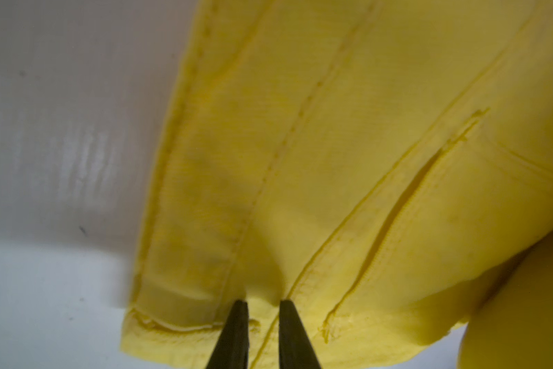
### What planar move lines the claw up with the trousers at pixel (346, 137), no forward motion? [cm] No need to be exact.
right by 3 cm, then up by 6 cm

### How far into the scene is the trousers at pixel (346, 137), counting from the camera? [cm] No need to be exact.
approx. 8 cm

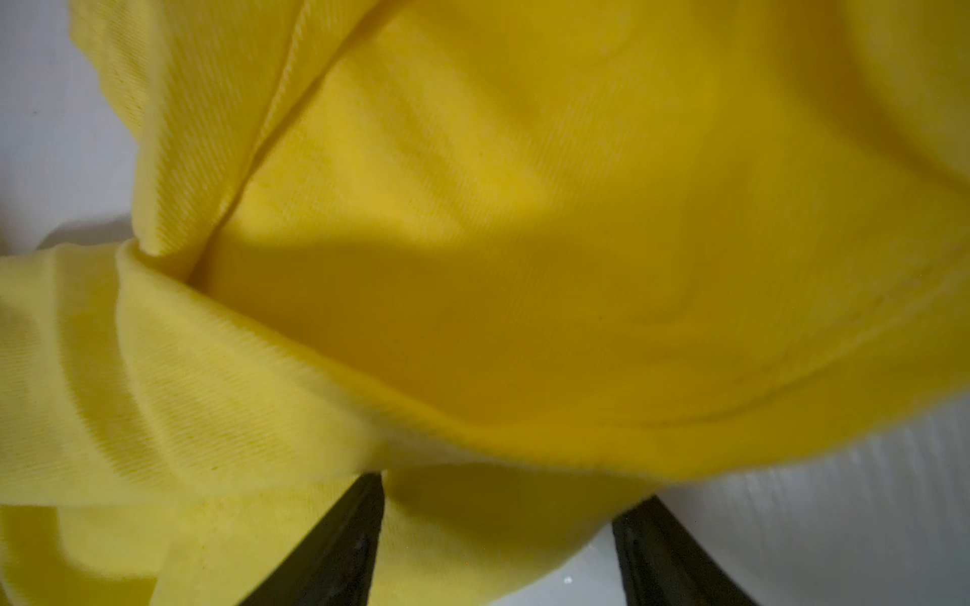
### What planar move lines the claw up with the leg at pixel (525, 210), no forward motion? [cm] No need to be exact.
right by 1 cm, then up by 7 cm

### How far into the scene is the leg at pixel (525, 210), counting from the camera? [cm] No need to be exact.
approx. 9 cm

